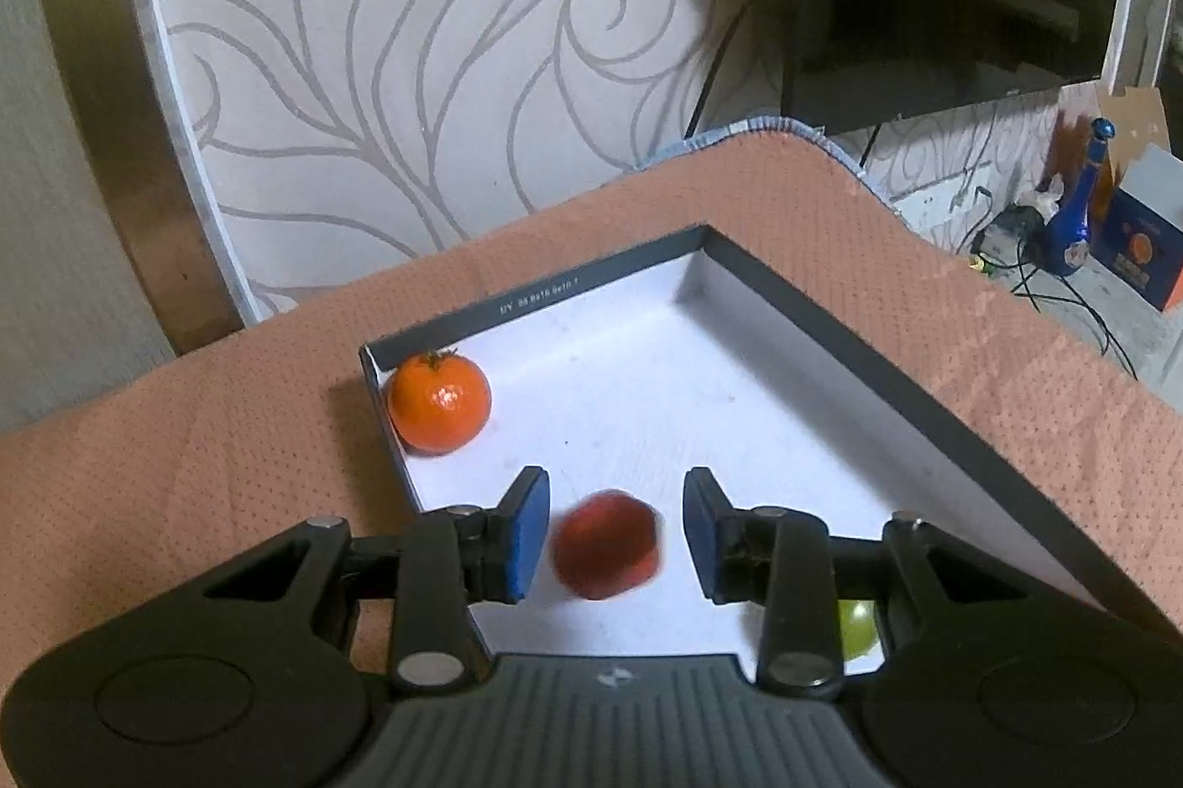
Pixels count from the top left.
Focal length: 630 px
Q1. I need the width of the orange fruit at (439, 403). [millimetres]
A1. About 42 mm, judging by the image.

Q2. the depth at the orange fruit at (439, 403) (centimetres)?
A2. I'd estimate 23.2 cm.

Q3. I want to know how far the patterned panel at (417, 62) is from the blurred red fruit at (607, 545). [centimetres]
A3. I'd say 37.0 cm.

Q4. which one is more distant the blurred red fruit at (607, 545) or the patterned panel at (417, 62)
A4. The patterned panel is more distant.

